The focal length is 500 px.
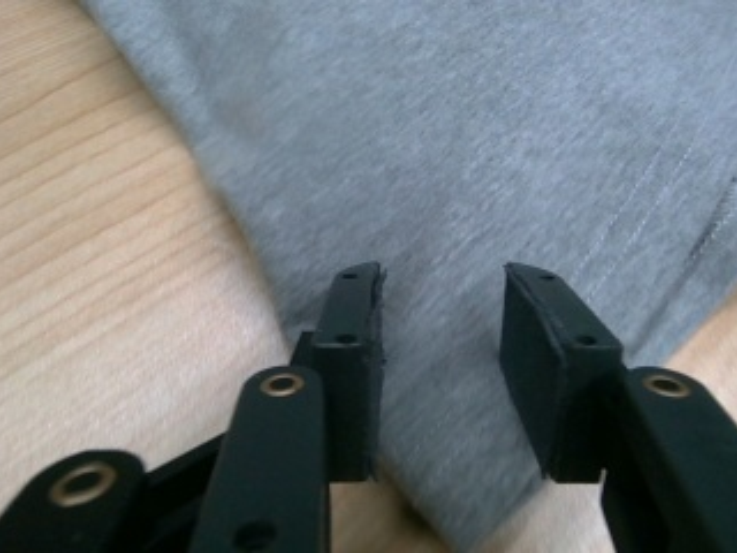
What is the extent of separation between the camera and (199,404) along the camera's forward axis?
0.107 m

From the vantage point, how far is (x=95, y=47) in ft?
0.511

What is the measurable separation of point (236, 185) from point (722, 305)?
0.407 ft

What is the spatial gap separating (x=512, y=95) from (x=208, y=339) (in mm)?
103

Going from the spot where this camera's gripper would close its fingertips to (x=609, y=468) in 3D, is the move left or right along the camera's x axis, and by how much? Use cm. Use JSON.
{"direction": "right", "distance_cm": 1.9}

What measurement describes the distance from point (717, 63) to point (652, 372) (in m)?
0.142

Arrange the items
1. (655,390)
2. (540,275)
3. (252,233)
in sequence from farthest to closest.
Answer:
1. (252,233)
2. (540,275)
3. (655,390)

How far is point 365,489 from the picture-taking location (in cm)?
9.4

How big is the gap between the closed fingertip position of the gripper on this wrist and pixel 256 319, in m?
0.041

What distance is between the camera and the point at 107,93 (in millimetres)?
147

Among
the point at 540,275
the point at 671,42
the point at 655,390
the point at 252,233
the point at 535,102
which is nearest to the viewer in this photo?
the point at 655,390

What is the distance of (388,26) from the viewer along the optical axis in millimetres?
150

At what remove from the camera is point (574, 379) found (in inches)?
2.77

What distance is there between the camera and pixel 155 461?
0.101m

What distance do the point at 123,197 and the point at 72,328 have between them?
0.036 m

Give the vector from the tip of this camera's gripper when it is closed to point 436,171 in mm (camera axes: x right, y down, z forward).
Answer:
(1, -33, 8)

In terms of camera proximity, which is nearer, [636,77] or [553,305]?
[553,305]

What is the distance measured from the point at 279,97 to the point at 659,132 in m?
0.105

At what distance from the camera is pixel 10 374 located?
0.358 ft

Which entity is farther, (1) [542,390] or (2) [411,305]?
(2) [411,305]

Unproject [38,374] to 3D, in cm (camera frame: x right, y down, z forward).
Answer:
(-7.0, 2.1, 10.9)

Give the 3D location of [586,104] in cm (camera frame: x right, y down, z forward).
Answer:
(6.2, -4.9, 13.9)

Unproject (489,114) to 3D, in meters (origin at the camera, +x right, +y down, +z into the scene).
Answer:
(0.033, -0.044, 0.134)

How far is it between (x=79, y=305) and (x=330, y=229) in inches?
2.37

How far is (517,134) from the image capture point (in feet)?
0.427

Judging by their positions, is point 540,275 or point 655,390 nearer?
point 655,390

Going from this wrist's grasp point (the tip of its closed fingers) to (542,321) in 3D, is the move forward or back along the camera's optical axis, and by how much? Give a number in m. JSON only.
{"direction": "back", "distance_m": 0.035}
